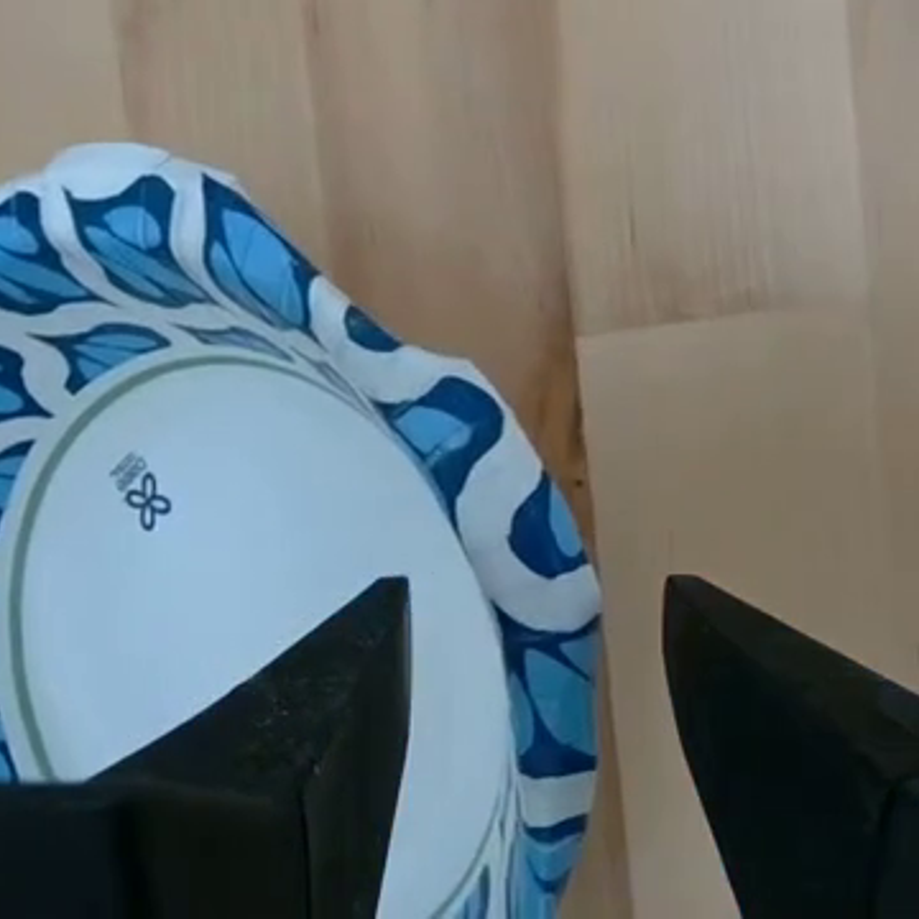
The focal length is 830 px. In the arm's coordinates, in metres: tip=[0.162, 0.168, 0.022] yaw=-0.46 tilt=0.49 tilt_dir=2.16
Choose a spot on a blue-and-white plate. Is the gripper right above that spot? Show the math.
Blue-and-white plate: at (144, 585)
Going straight down, the gripper lands at: (551, 607)
Error right in the image ~ -0.102 m
Error up in the image ~ -0.016 m (measured in the arm's xy plane; from this camera angle, the point appears above the landing spot)
Image right, in the arm's axes = (cos(yaw), sin(yaw)) = (cos(-0.46), sin(-0.46)) = (0.896, -0.444)
Image up, in the arm's axes = (-sin(yaw), cos(yaw)) = (0.444, 0.896)
Move = error right * image right + error up * image up = -0.102 * (0.896, -0.444) + (-0.016) * (0.444, 0.896) = (-0.098, 0.031) m
Goal = tip + move = (0.162, 0.168) + (-0.098, 0.031) = (0.064, 0.199) m
Distance to move = sqrt((-0.098)**2 + 0.031**2) = 0.103 m
Lined up (within 0.02 m)? 0.103 >= 0.02, so no
